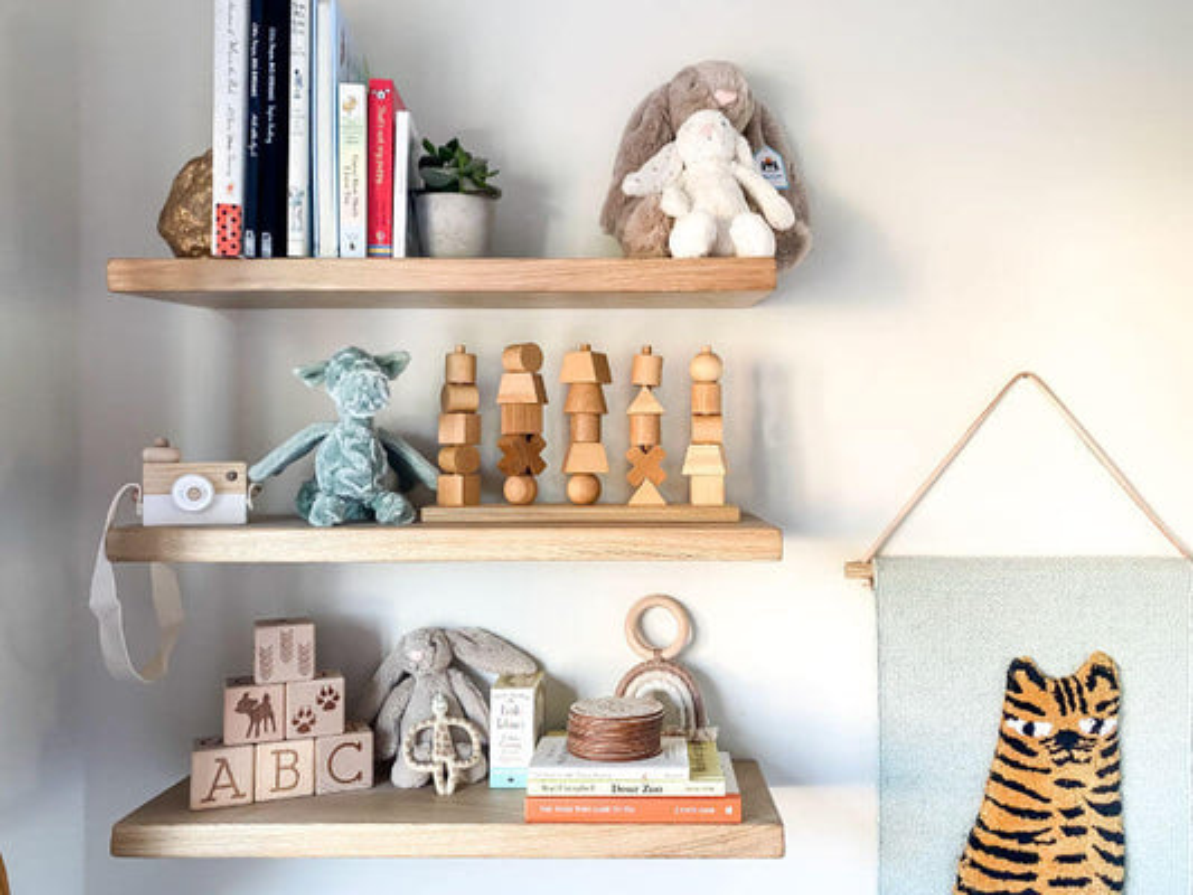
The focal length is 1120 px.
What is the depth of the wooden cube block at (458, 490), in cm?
134.6
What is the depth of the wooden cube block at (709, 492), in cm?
134.5
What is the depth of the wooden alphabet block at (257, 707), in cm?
132.9
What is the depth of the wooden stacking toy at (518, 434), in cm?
135.2
